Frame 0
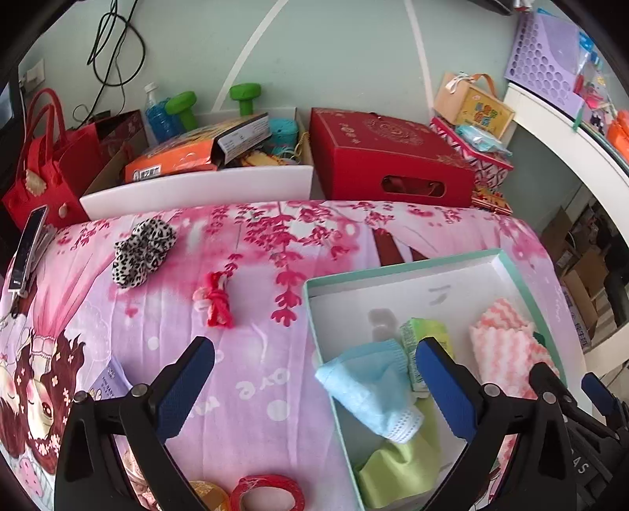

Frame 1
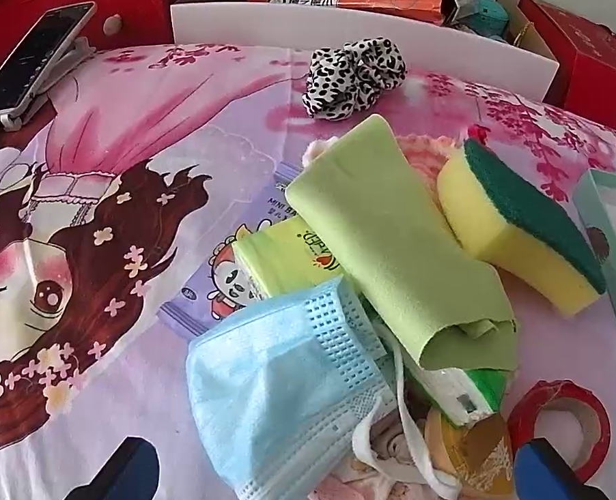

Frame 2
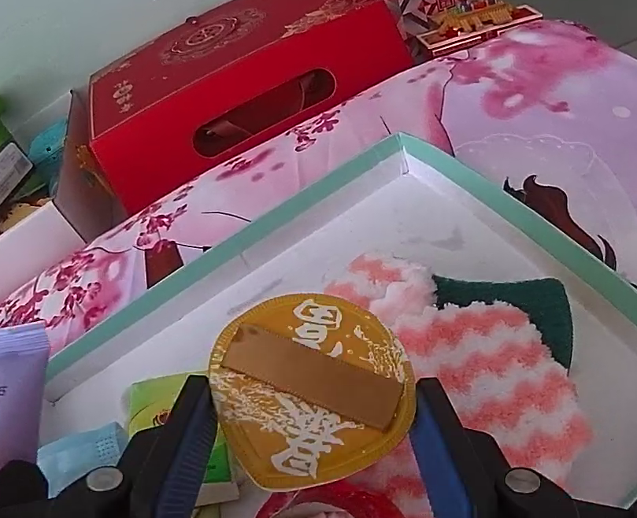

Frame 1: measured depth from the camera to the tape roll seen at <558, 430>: 170 millimeters
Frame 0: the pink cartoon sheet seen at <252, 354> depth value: 204 millimeters
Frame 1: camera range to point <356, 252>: 143 millimeters
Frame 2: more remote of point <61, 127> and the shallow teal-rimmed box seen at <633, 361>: Point <61, 127>
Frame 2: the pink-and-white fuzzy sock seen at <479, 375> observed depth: 161 millimeters
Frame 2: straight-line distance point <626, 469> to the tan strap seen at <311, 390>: 147 millimeters
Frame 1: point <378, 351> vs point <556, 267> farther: Point <556, 267>
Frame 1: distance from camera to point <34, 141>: 287 millimeters
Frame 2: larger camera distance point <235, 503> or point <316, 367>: Point <235, 503>
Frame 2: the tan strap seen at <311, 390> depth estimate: 112 millimeters
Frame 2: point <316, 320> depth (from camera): 125 millimeters
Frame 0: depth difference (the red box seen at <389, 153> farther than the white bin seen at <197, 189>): 69 millimeters
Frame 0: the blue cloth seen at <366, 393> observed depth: 137 millimeters
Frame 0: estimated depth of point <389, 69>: 428 millimeters
